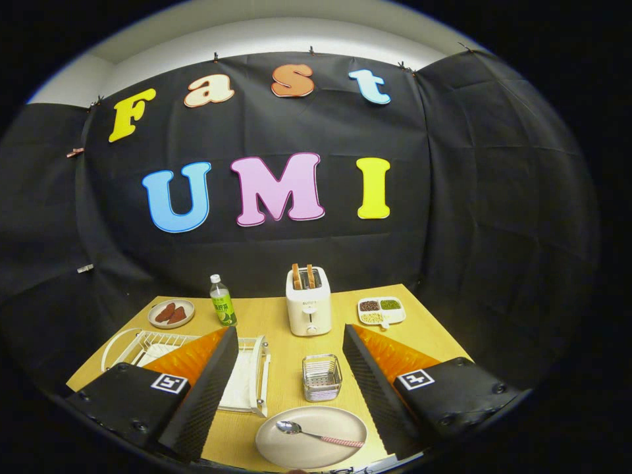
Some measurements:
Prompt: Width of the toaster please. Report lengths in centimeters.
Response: 11.7

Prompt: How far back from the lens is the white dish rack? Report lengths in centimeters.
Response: 50.3

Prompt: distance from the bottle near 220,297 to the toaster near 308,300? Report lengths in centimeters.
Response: 26.6

